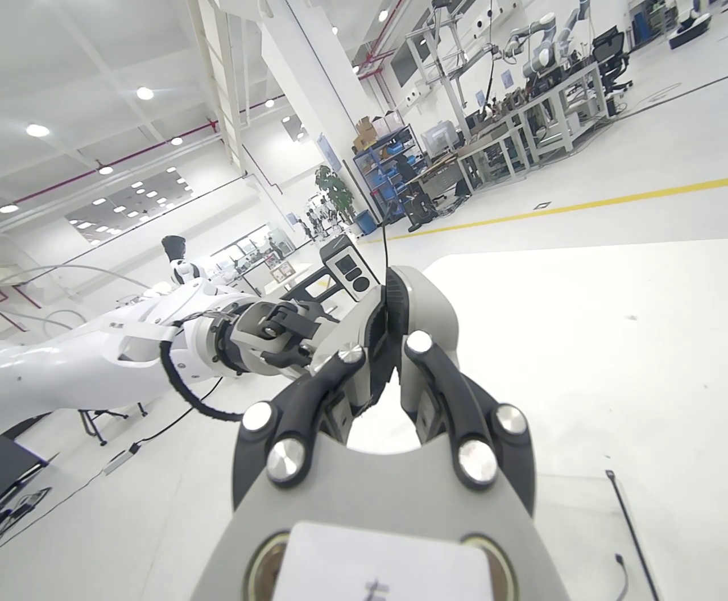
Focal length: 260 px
Comparing the spot at (329, 180) and the spot at (342, 70), the more distant object is the spot at (329, 180).
The spot at (135, 68) lies at roughly 4.25 m from the camera.
In the real scene, the spot at (653, 482) and the spot at (135, 68) are separated by 7.07 m, point to point.
The spot at (591, 437) lies at roughly 0.24 m from the camera.
The picture puts the spot at (653, 482) at a depth of 0.20 m.
The distance between the camera and the spot at (472, 83) comes out to 4.46 m.
Measured point to point, the spot at (472, 83) and the spot at (329, 180) are 3.16 m apart.
The depth of the spot at (662, 65) is 3.75 m.
